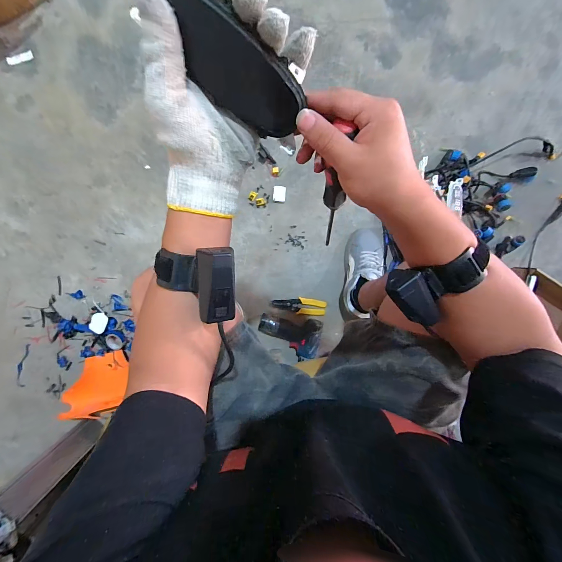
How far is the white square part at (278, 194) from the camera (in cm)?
82.0
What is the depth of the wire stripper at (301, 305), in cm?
84.2
